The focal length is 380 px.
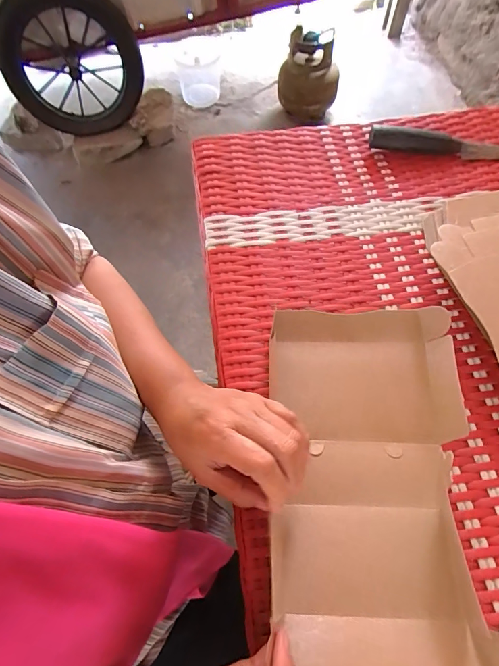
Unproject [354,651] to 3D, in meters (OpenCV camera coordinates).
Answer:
(0.066, 0.198, 0.225)

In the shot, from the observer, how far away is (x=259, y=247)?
0.41m

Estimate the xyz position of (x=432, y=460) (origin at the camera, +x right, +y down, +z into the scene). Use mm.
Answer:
(148, 104, 304)

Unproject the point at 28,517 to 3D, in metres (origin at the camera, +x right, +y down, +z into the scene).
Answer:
(-0.116, 0.097, 0.192)

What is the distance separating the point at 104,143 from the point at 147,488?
162.0 cm

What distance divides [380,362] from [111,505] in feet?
0.80

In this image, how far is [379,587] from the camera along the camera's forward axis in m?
0.25

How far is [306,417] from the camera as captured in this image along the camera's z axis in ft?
1.06

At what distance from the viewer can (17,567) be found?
18.6 cm

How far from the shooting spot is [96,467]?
245mm

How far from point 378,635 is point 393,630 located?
0.036 ft

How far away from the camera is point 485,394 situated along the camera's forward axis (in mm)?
336

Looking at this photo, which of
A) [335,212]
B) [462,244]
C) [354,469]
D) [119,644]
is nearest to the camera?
[119,644]

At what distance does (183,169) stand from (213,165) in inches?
52.10

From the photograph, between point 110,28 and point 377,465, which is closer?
point 377,465

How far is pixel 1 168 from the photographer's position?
248 millimetres

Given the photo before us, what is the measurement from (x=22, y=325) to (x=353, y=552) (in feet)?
0.90

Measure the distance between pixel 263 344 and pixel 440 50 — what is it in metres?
2.24

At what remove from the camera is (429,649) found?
22.8 centimetres

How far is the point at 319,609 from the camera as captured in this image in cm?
24.2

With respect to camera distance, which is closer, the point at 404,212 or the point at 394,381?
the point at 394,381

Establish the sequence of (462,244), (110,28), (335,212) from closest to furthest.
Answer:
(462,244) < (335,212) < (110,28)
